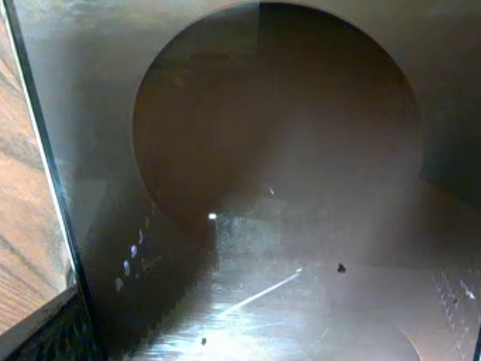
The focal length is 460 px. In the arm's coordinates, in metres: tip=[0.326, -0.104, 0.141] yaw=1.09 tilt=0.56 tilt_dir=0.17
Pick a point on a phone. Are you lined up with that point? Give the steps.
Phone: pixel (282, 43)
Where the gripper would land: (295, 311)
Error right in the picture ≈ 0.006 m (measured parallel to the ground, though from here the point appears left of the landing spot)
Error up in the picture ≈ 0.051 m
Picture right, in the arm's axes = (cos(yaw), sin(yaw)) = (cos(1.09), sin(1.09)) = (0.462, 0.887)
Picture up, in the arm's axes = (-sin(yaw), cos(yaw)) = (-0.887, 0.462)
Move = error right × picture right + error up × picture up = 0.006 × (0.462, 0.887) + 0.051 × (-0.887, 0.462) = (-0.042, 0.029) m
New position = tip + move = (0.326, -0.104) + (-0.042, 0.029) = (0.284, -0.075) m
Length of the move = √((-0.042)² + 0.029²) = 0.051 m
Lined up (within 0.02 m)? 0.051 ≥ 0.02, so no
